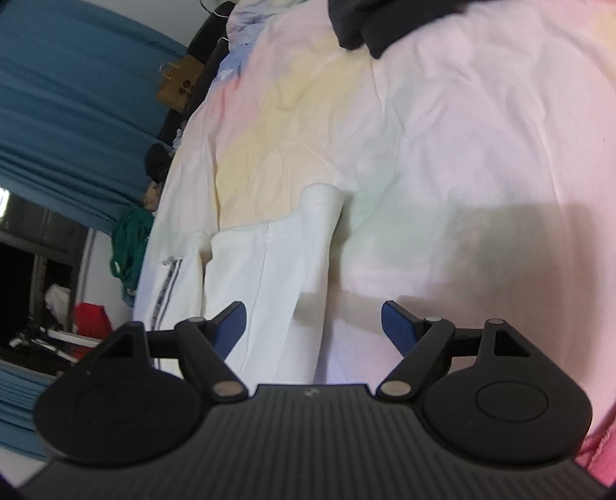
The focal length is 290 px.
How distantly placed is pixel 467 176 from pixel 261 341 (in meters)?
0.229

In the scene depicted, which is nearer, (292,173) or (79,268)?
(292,173)

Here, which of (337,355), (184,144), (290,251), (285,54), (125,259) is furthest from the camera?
(125,259)

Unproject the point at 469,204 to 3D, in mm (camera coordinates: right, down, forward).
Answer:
(100, -26, 164)

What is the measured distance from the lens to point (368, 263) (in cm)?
20.3

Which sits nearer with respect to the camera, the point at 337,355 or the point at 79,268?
the point at 337,355

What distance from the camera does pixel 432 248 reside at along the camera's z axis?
17.4 cm

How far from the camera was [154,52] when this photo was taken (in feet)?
4.609

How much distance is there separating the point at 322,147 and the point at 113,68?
6.327ft

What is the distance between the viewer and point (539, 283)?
0.119m

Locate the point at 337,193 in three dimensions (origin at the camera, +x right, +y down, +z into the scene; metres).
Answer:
(0.018, -0.041, 0.226)

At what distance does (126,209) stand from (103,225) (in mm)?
185

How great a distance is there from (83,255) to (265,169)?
5.953 ft

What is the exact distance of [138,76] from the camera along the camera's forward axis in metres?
1.373

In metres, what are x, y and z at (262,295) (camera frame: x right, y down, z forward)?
(-0.053, 0.053, 0.283)

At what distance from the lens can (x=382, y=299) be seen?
0.615ft

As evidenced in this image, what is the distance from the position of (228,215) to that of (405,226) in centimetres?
28.7

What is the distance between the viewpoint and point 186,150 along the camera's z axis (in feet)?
1.996

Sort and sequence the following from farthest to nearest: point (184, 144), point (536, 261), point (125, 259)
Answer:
point (125, 259)
point (184, 144)
point (536, 261)

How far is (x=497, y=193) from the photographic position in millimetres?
151

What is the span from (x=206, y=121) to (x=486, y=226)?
0.629 metres

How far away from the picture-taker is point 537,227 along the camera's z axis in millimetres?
127

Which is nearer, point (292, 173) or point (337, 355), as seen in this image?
point (337, 355)
